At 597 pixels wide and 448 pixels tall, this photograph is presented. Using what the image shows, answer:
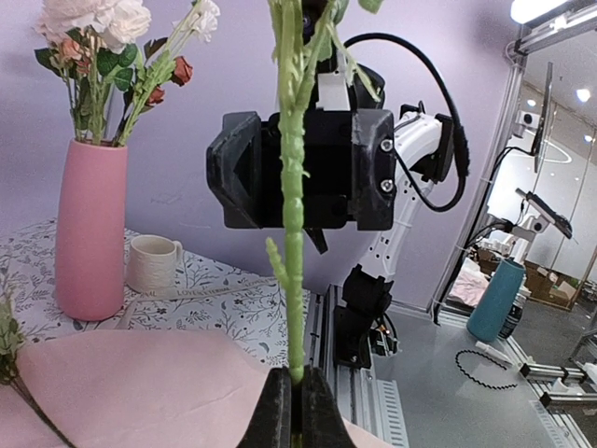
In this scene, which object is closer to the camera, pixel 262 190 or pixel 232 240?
pixel 262 190

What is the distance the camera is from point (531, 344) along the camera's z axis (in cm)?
229.2

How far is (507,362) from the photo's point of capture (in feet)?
1.964

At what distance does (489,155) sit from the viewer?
68.0cm

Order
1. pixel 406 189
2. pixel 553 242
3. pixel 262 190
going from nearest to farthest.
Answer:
pixel 262 190
pixel 406 189
pixel 553 242

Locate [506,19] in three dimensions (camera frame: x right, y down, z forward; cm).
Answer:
(54.6, -51.8, 58.1)

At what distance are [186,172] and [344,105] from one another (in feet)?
2.096

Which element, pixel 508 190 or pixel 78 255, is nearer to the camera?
pixel 78 255

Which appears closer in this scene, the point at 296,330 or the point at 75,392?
the point at 296,330

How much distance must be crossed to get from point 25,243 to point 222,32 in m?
0.684

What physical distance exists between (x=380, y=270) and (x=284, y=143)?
1.568ft

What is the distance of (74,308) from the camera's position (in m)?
0.393

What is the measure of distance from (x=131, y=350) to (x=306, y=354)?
0.290m

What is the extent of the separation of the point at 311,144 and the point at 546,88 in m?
0.692

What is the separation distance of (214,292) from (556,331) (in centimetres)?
395.3

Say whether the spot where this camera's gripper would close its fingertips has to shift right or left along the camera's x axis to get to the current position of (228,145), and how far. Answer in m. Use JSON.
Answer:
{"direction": "left", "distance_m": 0.026}

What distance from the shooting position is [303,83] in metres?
0.083

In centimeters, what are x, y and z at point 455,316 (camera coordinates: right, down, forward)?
(45.4, 27.5, 79.7)

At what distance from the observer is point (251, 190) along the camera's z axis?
16.3 cm

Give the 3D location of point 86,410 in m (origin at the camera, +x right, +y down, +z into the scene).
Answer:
(-0.246, 0.223, 0.271)

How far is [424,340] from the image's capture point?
648 millimetres

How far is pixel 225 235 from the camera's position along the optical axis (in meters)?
0.818

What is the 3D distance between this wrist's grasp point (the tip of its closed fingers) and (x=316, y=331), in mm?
529

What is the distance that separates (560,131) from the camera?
2.915 metres

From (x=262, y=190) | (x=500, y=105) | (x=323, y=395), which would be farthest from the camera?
(x=500, y=105)

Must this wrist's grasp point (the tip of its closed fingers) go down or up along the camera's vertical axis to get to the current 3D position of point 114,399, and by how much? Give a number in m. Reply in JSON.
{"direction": "down", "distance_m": 0.168}

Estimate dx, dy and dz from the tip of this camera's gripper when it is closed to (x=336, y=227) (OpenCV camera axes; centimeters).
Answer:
(2.3, -4.8, 8.7)
